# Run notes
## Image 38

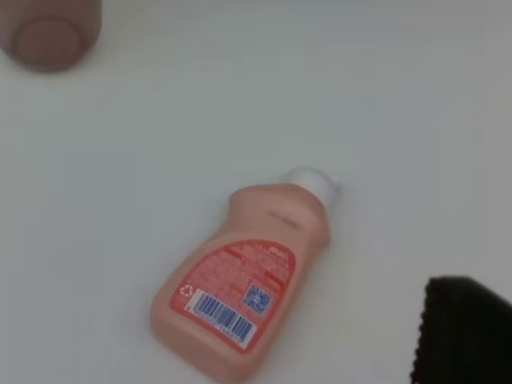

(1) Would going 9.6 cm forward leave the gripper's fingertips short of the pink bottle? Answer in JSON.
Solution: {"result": true}
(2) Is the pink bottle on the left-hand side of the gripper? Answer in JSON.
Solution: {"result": false}
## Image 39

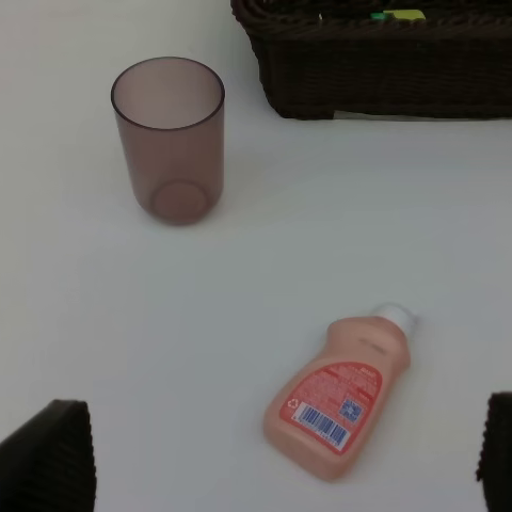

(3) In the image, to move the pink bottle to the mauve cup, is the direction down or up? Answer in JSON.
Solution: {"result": "up"}
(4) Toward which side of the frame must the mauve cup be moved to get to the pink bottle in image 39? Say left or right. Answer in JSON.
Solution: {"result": "right"}
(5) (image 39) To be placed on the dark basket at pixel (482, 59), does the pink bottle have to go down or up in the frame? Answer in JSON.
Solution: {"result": "up"}
